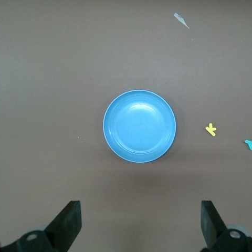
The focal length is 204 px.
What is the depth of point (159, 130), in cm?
56.4
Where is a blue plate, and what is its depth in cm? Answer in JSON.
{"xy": [140, 126], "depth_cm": 56.7}
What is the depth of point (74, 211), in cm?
13.7
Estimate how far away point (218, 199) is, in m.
0.585
